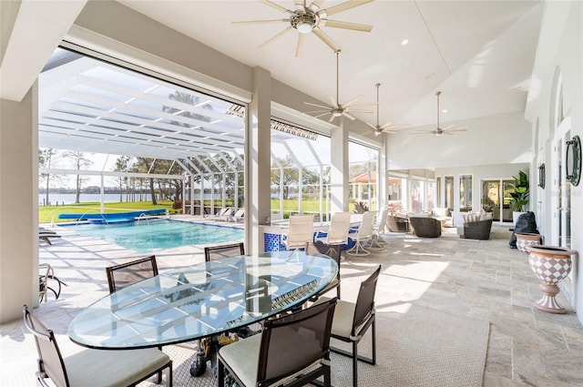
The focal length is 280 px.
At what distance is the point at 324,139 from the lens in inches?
418

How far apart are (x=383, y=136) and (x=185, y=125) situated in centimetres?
704

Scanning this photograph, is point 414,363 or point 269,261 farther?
point 269,261

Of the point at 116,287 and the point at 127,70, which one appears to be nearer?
the point at 116,287

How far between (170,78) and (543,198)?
7.91 metres

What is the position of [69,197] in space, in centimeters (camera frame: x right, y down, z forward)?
(-897, 15, 1135)

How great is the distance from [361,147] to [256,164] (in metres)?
6.66

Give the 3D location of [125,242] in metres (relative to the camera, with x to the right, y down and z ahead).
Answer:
(-4.98, 1.47, 8.41)

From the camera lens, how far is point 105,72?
5258 millimetres

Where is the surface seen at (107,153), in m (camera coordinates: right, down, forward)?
(-7.99, -1.75, 12.23)

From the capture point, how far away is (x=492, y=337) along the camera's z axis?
8.90ft

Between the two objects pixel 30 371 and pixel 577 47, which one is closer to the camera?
pixel 30 371

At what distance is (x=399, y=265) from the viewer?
539cm

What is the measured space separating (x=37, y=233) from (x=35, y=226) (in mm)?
97

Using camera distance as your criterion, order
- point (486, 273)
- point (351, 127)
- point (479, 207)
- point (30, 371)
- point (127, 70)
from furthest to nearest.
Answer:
point (479, 207) > point (351, 127) > point (486, 273) > point (127, 70) > point (30, 371)

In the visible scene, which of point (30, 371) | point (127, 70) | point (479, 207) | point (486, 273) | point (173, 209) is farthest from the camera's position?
point (173, 209)

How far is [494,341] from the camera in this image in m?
2.63

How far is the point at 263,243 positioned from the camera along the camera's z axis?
5.34 meters

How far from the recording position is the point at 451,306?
3.45m

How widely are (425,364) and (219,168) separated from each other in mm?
13281

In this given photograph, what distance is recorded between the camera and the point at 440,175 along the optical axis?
13.4 meters

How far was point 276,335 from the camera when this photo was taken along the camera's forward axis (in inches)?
53.1

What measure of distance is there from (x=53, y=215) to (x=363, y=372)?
13.2 m
